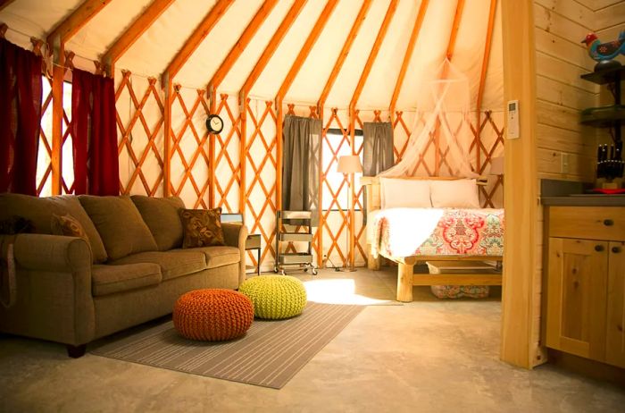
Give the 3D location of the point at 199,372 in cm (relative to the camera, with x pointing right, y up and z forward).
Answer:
(-50, -73, 190)

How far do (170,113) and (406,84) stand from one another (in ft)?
9.12

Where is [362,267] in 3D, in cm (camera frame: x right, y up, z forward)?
(60, -74, 517)

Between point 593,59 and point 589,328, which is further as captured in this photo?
point 593,59

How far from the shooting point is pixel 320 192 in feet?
16.7

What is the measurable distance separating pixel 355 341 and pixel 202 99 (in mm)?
3156

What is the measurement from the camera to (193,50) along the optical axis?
3982 mm

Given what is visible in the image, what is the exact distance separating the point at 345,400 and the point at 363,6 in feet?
11.9

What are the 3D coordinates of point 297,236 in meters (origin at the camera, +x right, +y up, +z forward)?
(-0.16, -0.32, 4.60)

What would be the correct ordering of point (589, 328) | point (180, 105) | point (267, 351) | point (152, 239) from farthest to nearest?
point (180, 105) > point (152, 239) > point (267, 351) > point (589, 328)

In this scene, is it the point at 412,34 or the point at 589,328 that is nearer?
the point at 589,328

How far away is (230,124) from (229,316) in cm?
291

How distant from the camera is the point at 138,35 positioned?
3.53 m

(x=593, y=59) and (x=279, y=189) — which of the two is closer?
(x=593, y=59)

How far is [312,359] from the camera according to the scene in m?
2.09

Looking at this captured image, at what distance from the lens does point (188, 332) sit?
227 centimetres

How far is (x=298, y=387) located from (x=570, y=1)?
2272mm

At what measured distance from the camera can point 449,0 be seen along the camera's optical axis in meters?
4.27

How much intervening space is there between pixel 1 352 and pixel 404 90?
15.2ft

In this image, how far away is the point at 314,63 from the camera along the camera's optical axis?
4.73m

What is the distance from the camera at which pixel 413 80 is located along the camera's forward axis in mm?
5156

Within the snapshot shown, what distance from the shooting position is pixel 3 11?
280 centimetres

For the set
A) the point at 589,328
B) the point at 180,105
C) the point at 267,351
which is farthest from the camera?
the point at 180,105
